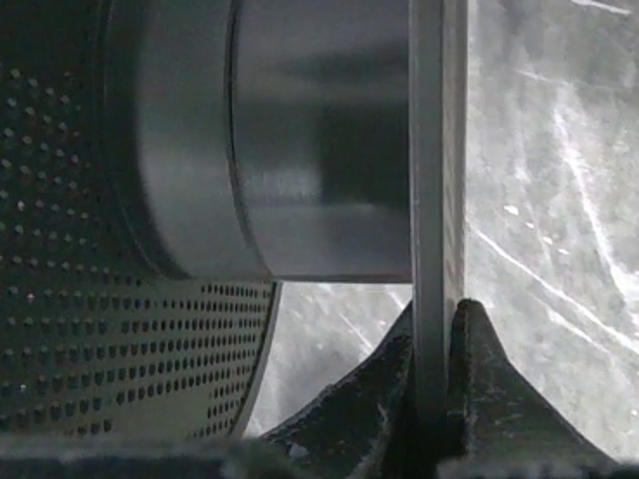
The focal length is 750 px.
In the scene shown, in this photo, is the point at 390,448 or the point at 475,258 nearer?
the point at 390,448

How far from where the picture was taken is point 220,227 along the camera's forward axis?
6.26 inches

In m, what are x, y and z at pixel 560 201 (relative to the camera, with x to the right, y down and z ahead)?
(0.106, -0.017, 0.318)

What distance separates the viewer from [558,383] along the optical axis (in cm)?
35.8

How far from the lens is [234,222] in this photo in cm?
15.8

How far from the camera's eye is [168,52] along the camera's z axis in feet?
0.49

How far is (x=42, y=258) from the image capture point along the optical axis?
0.458 ft

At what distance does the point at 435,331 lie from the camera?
8.7 centimetres

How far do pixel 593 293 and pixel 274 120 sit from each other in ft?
0.74

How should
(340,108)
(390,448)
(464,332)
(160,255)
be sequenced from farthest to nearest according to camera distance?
(160,255)
(340,108)
(464,332)
(390,448)

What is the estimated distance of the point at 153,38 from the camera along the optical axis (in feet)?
0.49

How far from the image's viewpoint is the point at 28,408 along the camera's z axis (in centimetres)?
14.0

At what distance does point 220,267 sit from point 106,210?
26 millimetres

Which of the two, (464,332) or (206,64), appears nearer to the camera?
(464,332)

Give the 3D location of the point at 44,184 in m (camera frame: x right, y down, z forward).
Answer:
(-0.045, -0.009, 0.138)

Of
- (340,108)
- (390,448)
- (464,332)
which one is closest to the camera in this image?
(390,448)

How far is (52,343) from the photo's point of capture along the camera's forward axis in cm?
14.4

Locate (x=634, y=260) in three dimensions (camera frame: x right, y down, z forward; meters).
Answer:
(0.135, 0.009, 0.303)

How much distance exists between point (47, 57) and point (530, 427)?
101 mm

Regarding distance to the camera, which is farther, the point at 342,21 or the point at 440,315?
the point at 342,21

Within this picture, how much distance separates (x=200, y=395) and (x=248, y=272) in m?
0.04

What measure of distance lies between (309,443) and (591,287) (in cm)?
27.3

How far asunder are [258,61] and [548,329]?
0.25 m
